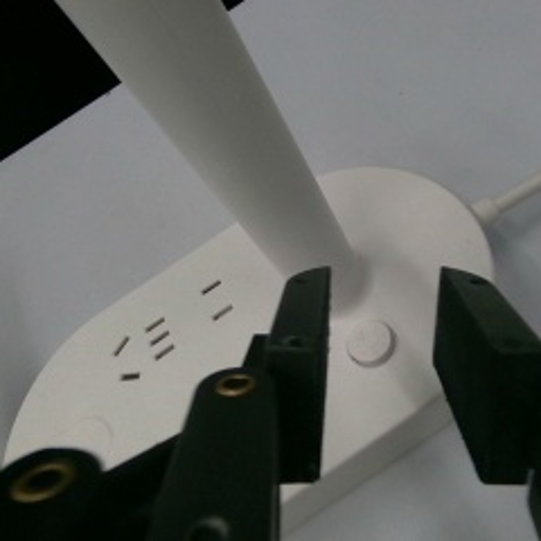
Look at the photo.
Question: How wide is the round button where the fingers would close on it? Tell me briefly.
Answer: 0.014 m or so.

Question: What depth does the camera see the round button at? Tell me briefly.
Answer: 0.145 m.

